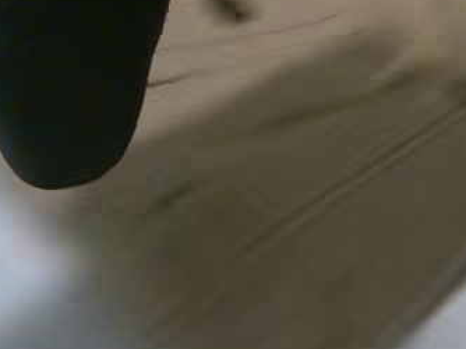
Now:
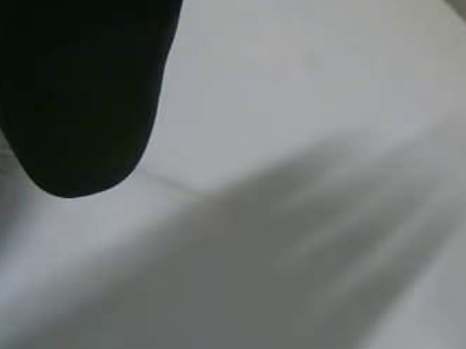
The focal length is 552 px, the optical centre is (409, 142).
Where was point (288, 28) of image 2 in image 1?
out of view
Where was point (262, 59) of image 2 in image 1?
out of view
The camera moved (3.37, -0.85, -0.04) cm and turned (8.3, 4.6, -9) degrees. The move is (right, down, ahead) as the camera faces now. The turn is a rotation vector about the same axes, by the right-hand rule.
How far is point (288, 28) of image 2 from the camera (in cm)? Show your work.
In image 1: out of view, so can't triangulate
Depth by eye ≈ 37.1 cm
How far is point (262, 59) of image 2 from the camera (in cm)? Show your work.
In image 1: out of view, so can't triangulate
Depth by eye ≈ 32.7 cm
